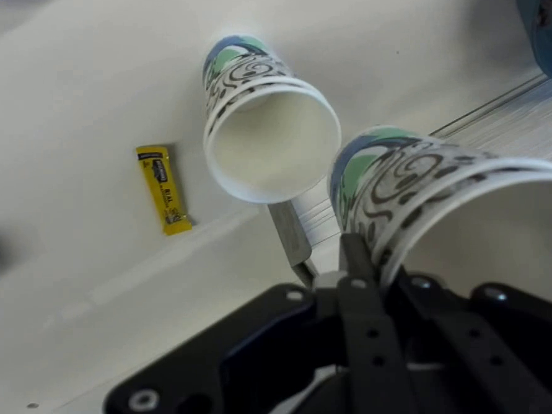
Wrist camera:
Pixel (78, 282) further away than pixel (294, 152)? Reply YES or NO. YES
Along the viewing direction, how far away is pixel (189, 103)? Roughly 391 millimeters from the viewpoint.
What distance separates pixel (122, 321) from the camera? That's 556 millimeters.
Compare pixel (273, 165) with pixel (9, 379): which one is closer to the camera? Pixel (273, 165), it seems.
Pixel (122, 321) and pixel (189, 103): distance? About 304 millimeters, straight-line.
Camera distance of pixel (184, 54)? About 363 millimeters from the camera.
